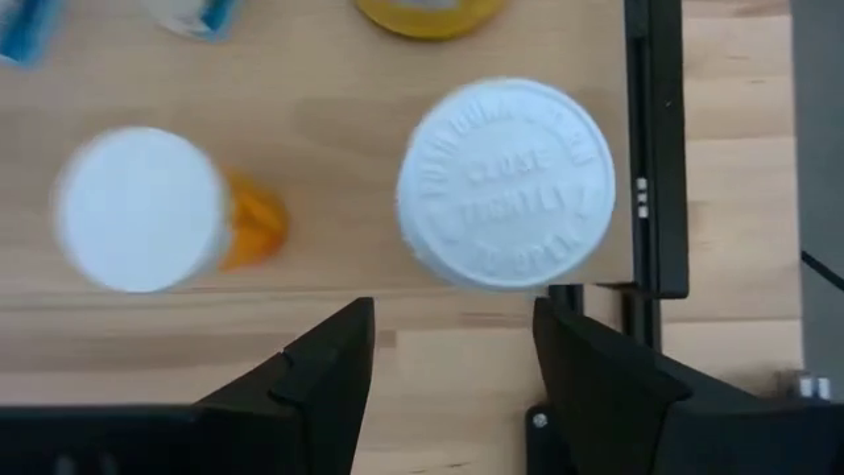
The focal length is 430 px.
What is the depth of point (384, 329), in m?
0.329
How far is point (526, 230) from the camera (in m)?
0.089
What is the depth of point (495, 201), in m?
0.089
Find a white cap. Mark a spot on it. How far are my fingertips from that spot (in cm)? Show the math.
Where the fingertips would meet: at (459, 312), depth: about 10.9 cm
White cap: at (508, 176), depth: about 8.9 cm
Forward = object depth - fingertip depth = 8.9 - 10.9 = -2.0 cm
Right of the fingertips: about 0.8 cm
Down from the fingertips: about -3.2 cm
Distance = sqrt(forward^2 + right^2 + down^2) = sqrt((-2.0)^2 + 0.8^2 + (-3.2)^2) = 3.9 cm
